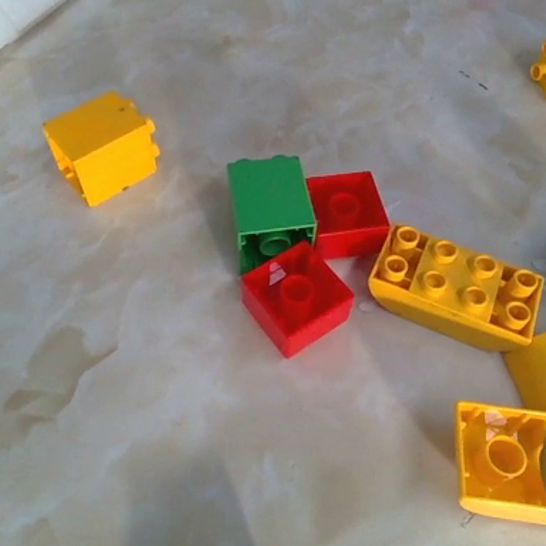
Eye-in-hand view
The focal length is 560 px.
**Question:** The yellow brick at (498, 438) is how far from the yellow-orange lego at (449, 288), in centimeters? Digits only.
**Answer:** 5.8

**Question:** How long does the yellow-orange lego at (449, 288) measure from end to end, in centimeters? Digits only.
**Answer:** 6.3

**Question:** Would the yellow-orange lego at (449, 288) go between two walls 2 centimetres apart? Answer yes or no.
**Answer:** No

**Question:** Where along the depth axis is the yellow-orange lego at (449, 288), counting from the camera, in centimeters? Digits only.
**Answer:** 21.8

